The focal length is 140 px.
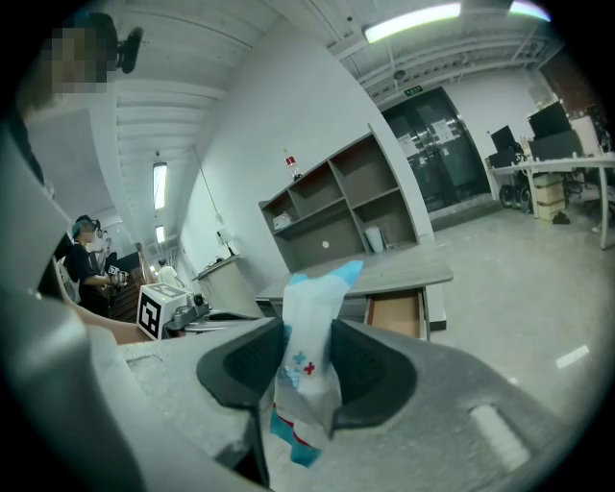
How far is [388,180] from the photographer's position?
0.645 m

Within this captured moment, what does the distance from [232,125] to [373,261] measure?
1695 mm

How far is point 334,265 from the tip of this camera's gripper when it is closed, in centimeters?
75.9

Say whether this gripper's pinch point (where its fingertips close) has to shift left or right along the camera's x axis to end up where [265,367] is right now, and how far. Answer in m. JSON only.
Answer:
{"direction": "left", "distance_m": 0.019}

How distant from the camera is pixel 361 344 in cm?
6.4

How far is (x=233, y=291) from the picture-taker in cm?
116.9

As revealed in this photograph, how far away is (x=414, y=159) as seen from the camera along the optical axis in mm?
2291

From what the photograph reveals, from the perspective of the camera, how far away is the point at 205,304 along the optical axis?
0.689 ft

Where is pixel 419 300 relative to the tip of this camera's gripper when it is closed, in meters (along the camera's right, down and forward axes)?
(0.364, 0.111, 0.276)

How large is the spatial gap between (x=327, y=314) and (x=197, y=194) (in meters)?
2.640

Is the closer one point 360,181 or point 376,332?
point 376,332

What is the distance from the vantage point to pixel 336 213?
871mm

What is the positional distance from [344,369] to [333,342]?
0.020m

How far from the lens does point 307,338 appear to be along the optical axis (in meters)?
0.089

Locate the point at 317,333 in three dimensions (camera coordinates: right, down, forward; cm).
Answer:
(0.7, 5.8, 9.1)

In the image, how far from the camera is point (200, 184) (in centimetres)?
172.5

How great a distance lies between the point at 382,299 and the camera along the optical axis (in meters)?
0.521

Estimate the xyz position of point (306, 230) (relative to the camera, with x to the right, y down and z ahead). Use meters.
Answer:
(-0.010, -0.135, 1.034)

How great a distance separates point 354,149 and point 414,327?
800mm

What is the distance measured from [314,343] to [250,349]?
0.150 feet

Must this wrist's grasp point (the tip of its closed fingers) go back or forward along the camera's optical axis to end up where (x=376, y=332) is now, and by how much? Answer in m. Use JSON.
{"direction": "back", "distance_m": 0.039}

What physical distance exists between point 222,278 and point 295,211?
0.831m

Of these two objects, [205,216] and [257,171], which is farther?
[205,216]

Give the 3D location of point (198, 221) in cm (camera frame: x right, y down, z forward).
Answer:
(-187.5, -47.3, 213.6)

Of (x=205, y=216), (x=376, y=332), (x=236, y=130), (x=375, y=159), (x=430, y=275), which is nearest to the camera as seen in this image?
(x=376, y=332)

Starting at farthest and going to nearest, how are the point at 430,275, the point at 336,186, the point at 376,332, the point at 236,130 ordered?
the point at 236,130 > the point at 336,186 > the point at 430,275 > the point at 376,332

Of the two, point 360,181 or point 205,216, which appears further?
point 205,216
